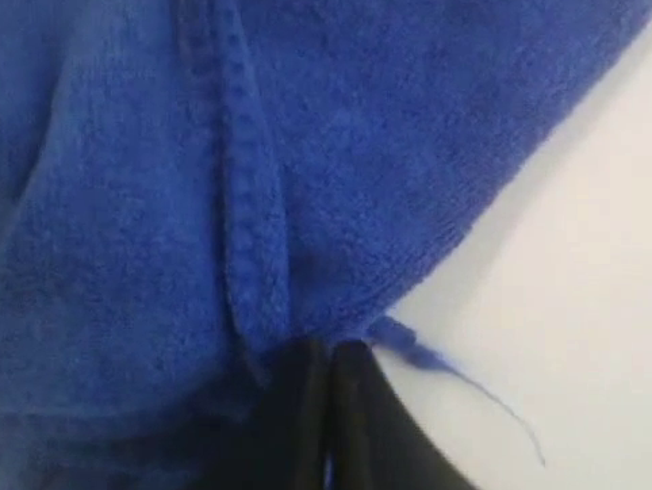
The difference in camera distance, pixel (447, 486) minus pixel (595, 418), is -2.7 inches.
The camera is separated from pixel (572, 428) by 5.7 inches.
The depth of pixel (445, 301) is 5.9 inches.
